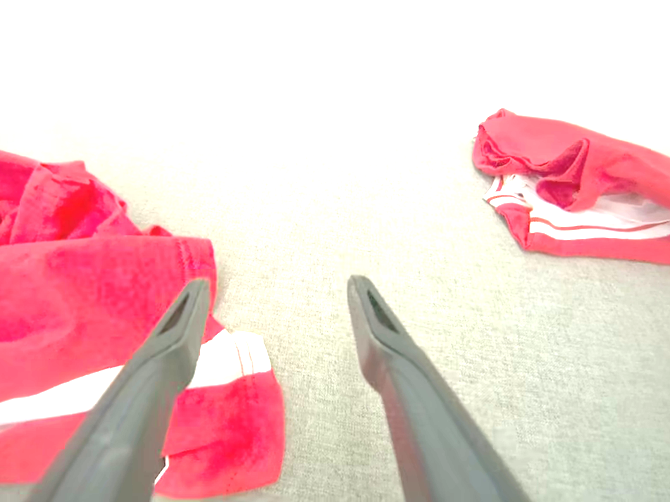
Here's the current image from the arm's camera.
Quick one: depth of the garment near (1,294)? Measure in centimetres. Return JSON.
{"answer_cm": 12.0}
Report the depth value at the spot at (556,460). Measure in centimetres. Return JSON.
{"answer_cm": 15.3}
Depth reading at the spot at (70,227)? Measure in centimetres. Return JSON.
{"answer_cm": 17.5}
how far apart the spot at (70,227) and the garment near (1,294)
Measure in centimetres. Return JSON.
{"answer_cm": 6.4}
